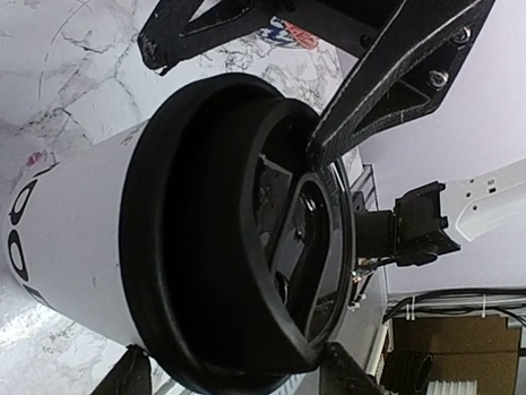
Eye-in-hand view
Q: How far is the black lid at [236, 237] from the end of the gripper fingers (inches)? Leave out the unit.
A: 1.8
